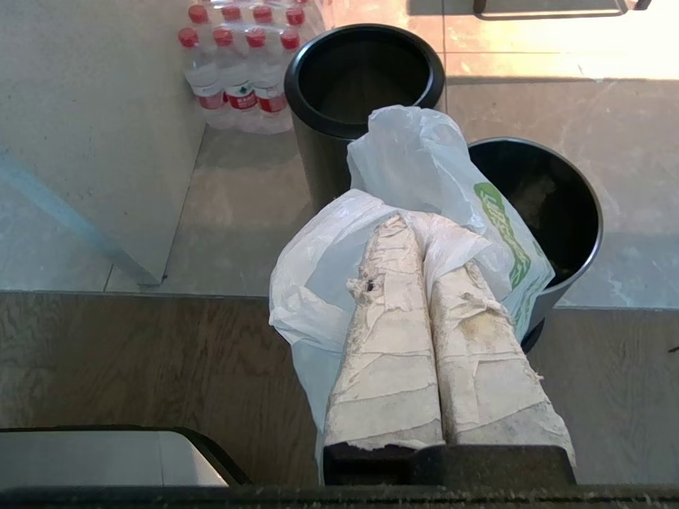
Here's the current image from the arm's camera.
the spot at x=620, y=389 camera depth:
67 cm
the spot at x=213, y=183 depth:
94 cm
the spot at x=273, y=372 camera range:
75 cm
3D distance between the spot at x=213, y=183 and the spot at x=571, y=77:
80 cm
